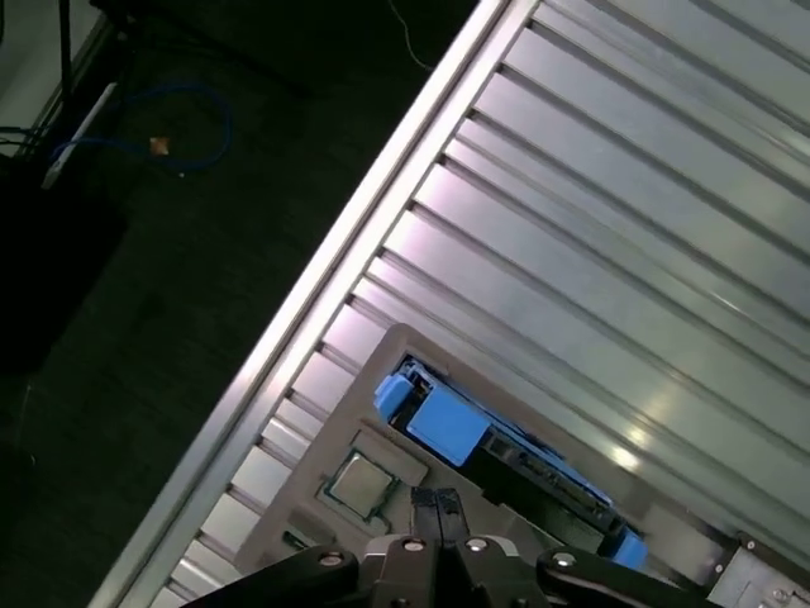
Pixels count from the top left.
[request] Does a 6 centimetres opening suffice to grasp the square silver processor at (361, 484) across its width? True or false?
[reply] True.
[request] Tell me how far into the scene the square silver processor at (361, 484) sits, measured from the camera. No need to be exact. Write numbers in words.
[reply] Thirty-three centimetres.
